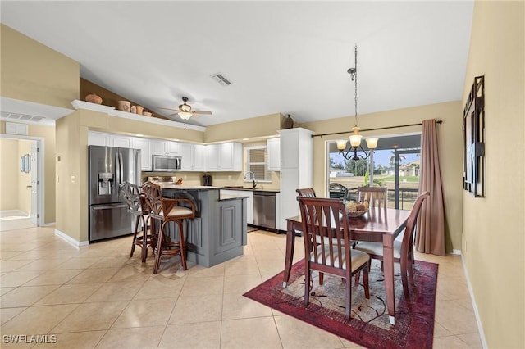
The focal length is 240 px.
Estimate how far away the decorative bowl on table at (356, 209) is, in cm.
269.8
